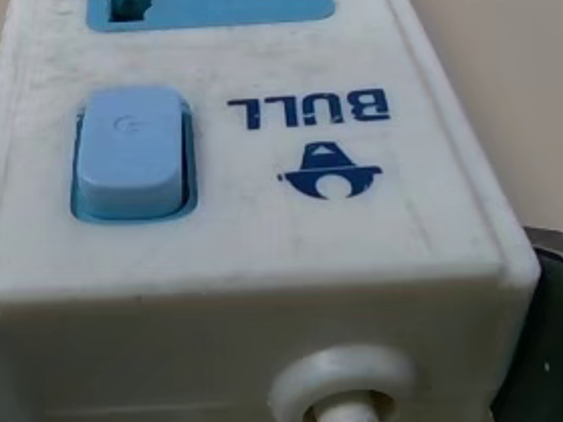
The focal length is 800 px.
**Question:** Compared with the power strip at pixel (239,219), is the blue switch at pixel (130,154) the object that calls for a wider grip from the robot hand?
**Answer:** No.

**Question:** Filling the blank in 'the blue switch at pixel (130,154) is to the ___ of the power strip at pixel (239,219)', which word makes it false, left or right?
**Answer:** Right.

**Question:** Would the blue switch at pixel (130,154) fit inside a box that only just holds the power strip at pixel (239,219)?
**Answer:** Yes.

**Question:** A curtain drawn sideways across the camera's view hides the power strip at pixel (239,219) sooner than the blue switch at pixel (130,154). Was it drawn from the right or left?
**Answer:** Right.

